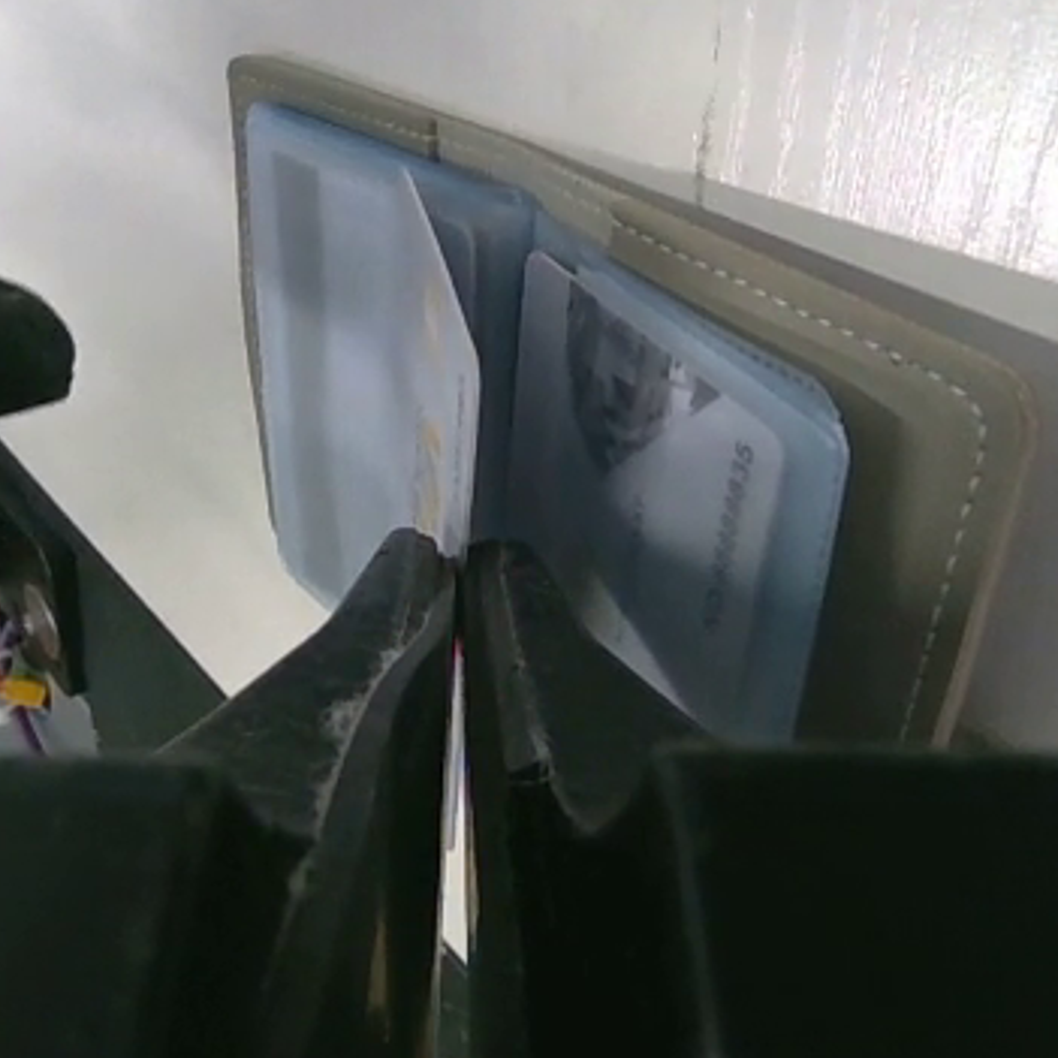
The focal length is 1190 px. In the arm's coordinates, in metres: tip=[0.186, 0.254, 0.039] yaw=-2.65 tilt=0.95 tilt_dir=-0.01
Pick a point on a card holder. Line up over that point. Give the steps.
Card holder: pixel (941, 423)
Going straight down, the gripper lands at: (569, 506)
Offset right in the picture: about 0.045 m
Offset up in the picture: about 0.028 m
Picture right, in the arm's axes = (cos(yaw), sin(yaw)) = (cos(-2.65), sin(-2.65)) = (-0.882, -0.472)
Picture up, in the arm's axes = (-sin(yaw), cos(yaw)) = (0.472, -0.882)
Move = offset right * picture right + offset up * picture up = 0.045 * (-0.882, -0.472) + 0.028 * (0.472, -0.882) = (-0.026, -0.046) m
Goal = tip + move = (0.186, 0.254) + (-0.026, -0.046) = (0.160, 0.208) m
Distance to move = sqrt((-0.026)^2 + (-0.046)^2) = 0.053 m
Lined up before moving (within 0.02 m)? 0.053 >= 0.02, so no
